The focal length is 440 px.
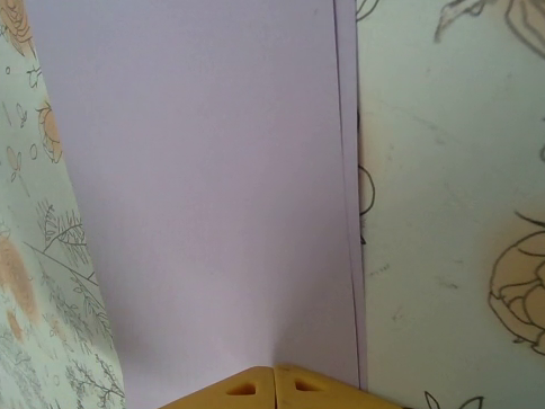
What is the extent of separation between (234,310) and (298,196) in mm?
35

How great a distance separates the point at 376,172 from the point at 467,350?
28 mm

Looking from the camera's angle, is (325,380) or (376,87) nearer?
(376,87)

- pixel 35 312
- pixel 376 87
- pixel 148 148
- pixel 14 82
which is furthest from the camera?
pixel 35 312

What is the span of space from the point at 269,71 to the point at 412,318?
44mm

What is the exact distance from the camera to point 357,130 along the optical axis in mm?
63

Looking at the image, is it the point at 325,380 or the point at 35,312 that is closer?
the point at 325,380

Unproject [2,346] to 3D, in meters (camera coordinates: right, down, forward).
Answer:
(-0.189, 0.099, 0.305)

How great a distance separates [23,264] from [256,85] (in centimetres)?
18.1

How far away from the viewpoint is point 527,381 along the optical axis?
0.055 metres

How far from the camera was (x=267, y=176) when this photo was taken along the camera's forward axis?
7.7cm

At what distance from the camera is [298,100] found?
6.8 cm

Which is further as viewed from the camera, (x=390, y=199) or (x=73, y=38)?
(x=73, y=38)

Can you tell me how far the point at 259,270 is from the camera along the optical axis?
0.282 feet

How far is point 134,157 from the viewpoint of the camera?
10.7 cm

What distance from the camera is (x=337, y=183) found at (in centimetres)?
6.8

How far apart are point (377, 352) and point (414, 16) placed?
5.0 centimetres

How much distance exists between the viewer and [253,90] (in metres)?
0.074

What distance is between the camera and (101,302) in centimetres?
15.0

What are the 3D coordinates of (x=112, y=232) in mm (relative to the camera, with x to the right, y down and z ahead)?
(-46, 8, 127)

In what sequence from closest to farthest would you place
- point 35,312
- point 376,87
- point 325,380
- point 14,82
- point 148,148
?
point 376,87 < point 325,380 < point 148,148 < point 14,82 < point 35,312

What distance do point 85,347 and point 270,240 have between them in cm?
13.4

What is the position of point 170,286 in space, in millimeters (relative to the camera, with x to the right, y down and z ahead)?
(-26, 21, 112)
